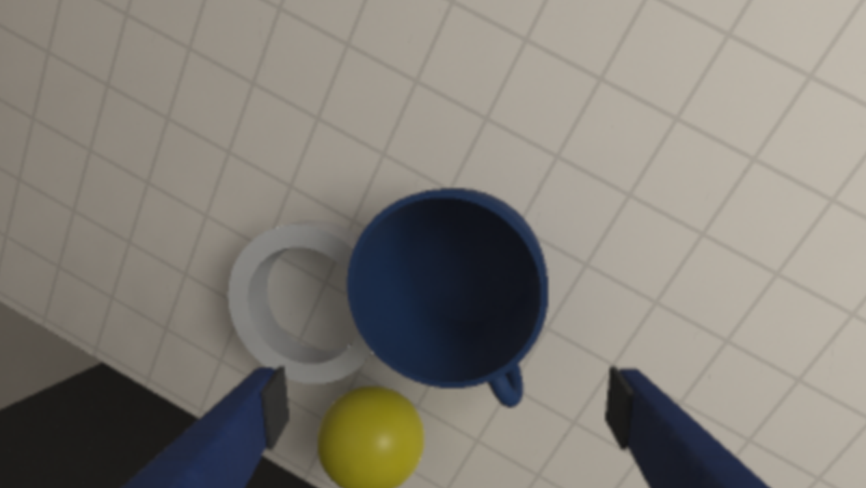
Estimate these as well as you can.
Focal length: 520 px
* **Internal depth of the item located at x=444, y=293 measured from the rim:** 74 mm
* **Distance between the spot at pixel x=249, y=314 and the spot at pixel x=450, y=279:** 131 mm
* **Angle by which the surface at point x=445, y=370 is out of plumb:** 2 degrees
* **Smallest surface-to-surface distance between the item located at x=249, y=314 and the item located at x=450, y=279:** 8 mm
